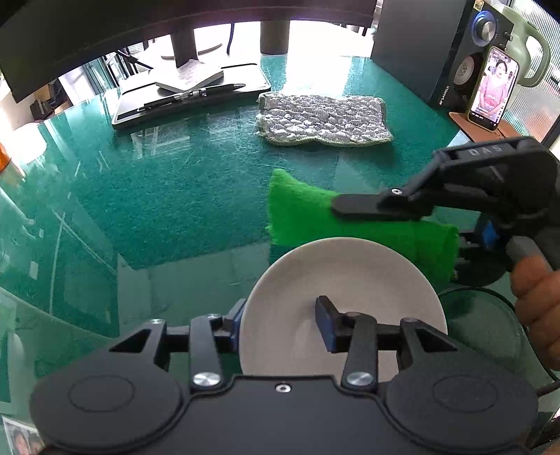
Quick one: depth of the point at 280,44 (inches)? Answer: 19.7 inches.
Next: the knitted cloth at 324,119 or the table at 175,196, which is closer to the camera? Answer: The table.
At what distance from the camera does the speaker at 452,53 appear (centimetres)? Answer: 25.9 centimetres.
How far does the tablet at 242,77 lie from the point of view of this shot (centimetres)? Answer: 32.7 centimetres.
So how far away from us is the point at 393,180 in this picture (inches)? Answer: 10.0 inches.
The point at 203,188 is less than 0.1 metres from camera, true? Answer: No.
